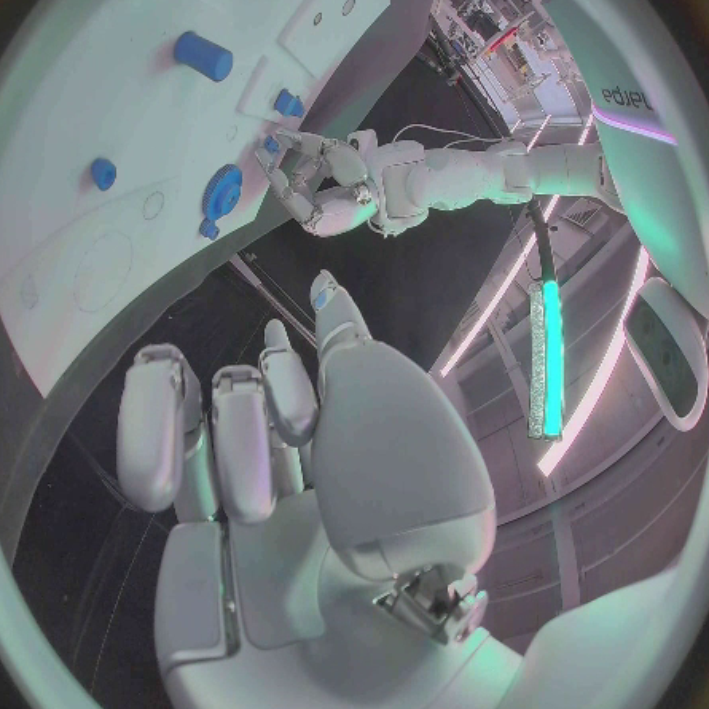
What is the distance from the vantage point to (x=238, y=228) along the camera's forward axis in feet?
1.081

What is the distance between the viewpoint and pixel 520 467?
6.157ft

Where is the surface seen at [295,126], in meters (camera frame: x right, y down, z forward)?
(-0.089, -0.295, 0.265)

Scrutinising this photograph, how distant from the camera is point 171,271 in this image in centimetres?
20.9

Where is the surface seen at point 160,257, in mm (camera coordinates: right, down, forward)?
(-213, -88, 168)

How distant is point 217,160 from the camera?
0.166 m

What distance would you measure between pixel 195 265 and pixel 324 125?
1.139ft

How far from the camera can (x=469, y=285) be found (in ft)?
3.569

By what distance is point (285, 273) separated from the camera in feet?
3.021

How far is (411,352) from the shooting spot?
117.4cm

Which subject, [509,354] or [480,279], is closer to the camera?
[480,279]

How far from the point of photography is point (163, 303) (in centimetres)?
22.3

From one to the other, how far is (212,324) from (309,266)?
464 millimetres

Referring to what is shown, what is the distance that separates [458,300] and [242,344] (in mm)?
1093

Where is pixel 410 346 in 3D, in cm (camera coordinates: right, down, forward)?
(30.6, -3.5, 116.3)

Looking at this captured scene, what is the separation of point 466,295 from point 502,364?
196.6cm

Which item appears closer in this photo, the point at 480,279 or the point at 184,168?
the point at 184,168

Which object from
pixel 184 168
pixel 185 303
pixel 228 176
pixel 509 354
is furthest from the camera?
pixel 509 354

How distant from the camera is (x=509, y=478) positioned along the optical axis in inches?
76.46

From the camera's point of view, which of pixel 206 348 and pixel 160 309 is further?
pixel 206 348

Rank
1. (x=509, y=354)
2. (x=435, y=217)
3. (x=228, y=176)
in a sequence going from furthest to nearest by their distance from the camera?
(x=509, y=354), (x=435, y=217), (x=228, y=176)

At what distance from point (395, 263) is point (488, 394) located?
2355mm

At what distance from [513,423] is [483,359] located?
2.804 feet
